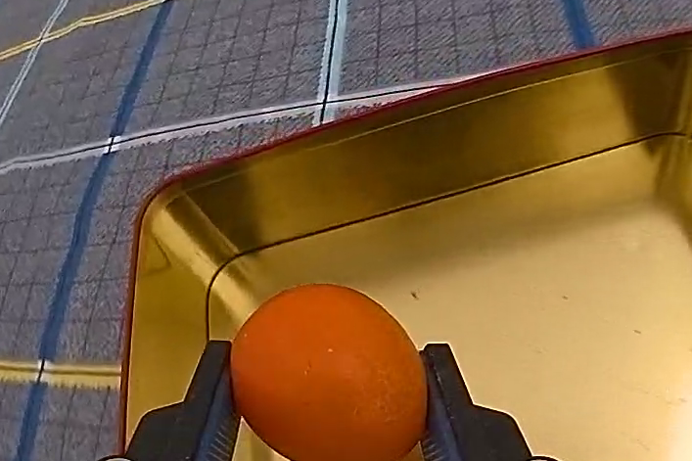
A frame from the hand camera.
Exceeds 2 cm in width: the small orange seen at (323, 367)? yes
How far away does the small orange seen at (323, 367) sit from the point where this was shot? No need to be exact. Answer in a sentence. From the viewpoint of this photo, the small orange seen at (323, 367) is 10 cm away.
